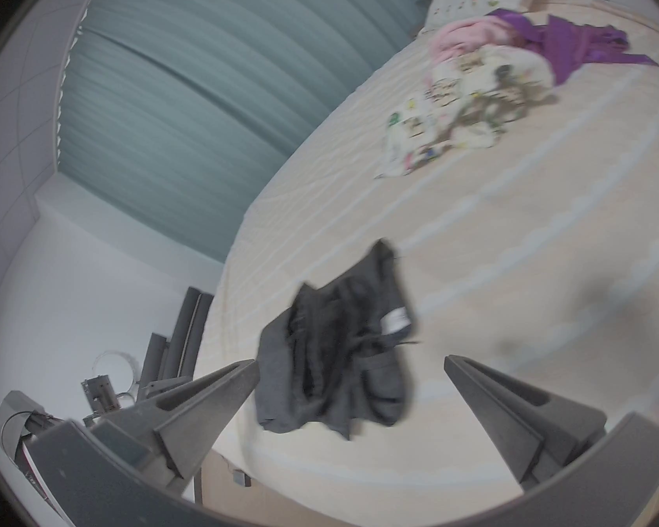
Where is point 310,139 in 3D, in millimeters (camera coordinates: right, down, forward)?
(-113, -669, 1004)

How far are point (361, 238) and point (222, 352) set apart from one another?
1.882ft

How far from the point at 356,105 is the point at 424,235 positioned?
30.37 inches

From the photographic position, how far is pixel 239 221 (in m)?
2.009

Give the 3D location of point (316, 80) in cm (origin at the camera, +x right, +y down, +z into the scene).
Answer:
(-10.9, -120.7, 106.7)

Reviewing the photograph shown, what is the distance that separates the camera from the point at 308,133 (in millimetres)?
1363

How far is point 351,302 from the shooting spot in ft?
0.795

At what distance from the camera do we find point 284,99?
3.813ft

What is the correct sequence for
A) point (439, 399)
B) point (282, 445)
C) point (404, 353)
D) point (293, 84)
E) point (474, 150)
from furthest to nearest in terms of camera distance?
point (293, 84)
point (282, 445)
point (474, 150)
point (404, 353)
point (439, 399)

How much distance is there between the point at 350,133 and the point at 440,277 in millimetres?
568

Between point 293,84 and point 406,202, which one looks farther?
point 293,84

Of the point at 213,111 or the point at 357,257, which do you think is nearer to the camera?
the point at 357,257

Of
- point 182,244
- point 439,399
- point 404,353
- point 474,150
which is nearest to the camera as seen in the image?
point 439,399

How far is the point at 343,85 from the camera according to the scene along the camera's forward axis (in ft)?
3.585

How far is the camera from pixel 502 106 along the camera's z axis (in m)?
0.156

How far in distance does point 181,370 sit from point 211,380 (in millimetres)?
2407

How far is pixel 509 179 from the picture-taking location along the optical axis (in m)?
0.155

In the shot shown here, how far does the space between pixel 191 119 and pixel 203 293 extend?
182.1cm

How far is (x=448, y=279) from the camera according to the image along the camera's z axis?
17.4cm

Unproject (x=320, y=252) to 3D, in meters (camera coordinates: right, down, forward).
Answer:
(-0.018, -0.021, 0.380)

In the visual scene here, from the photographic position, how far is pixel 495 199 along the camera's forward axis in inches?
6.37

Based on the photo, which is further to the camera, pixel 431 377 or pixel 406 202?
pixel 406 202

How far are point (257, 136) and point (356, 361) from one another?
1681 mm
